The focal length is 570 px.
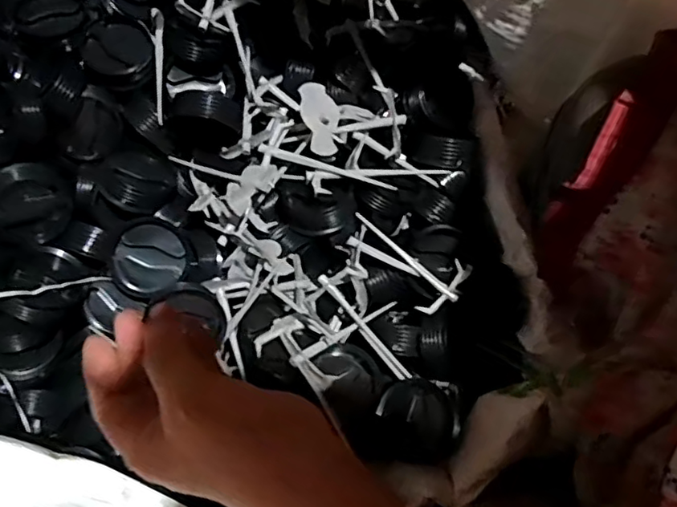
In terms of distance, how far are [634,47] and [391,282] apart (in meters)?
0.294

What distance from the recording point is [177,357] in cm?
26.0

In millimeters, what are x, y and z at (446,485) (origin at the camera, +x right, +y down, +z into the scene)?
(89, 192, 473)

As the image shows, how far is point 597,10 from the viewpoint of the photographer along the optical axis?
0.476 m

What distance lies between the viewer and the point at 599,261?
424mm

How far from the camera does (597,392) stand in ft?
1.542

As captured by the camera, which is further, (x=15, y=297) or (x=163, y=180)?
(x=163, y=180)

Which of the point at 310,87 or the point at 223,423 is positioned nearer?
the point at 223,423

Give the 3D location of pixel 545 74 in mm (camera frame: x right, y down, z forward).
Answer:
(198, -172, 541)

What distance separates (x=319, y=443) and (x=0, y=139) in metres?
0.420

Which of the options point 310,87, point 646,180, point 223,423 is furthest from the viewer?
point 310,87

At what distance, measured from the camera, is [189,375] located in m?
0.255

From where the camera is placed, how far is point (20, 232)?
492 mm

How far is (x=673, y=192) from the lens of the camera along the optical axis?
1.155 ft

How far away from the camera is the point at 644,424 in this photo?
0.403 m

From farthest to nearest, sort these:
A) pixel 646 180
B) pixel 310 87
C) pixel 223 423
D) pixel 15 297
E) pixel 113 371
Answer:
pixel 310 87, pixel 15 297, pixel 646 180, pixel 113 371, pixel 223 423

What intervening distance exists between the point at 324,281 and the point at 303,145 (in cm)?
12.5

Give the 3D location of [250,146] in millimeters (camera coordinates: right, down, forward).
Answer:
(-82, -99, 521)

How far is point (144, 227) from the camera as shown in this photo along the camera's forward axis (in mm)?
505

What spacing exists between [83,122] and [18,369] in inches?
9.51

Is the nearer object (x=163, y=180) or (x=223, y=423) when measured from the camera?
(x=223, y=423)

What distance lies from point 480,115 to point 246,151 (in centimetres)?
23.7

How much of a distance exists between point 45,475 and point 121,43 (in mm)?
386
